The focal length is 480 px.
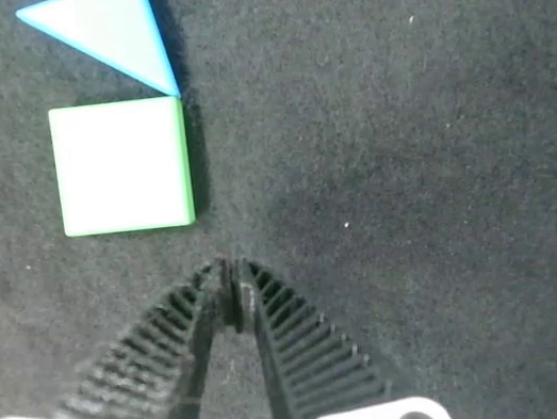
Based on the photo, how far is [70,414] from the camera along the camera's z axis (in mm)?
79

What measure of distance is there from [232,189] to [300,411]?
73mm

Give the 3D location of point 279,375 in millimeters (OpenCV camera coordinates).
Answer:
(0, 30, 89)

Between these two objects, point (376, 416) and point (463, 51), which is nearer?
point (376, 416)

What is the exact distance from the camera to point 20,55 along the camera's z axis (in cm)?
13.8

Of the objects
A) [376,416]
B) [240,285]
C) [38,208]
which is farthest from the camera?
[38,208]

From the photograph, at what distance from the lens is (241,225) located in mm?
141

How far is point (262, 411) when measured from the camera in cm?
14.6

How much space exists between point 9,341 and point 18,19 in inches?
3.74

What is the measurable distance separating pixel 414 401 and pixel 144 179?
0.287ft

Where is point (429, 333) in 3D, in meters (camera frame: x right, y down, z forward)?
(0.044, 0.036, 0.142)

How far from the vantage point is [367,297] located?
0.465ft

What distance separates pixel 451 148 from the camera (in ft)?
0.45

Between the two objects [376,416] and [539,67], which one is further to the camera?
[539,67]

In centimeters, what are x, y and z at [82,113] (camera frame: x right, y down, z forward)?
(-5.3, -2.6, 13.0)

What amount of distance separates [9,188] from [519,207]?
5.80 inches

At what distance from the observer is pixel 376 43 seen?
135mm

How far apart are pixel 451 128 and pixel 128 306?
0.350 feet

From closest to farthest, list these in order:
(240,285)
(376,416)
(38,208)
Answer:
1. (376,416)
2. (240,285)
3. (38,208)

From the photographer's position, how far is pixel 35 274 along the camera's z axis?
144 mm

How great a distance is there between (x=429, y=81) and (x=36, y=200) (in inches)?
4.65

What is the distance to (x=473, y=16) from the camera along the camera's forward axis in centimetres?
13.3
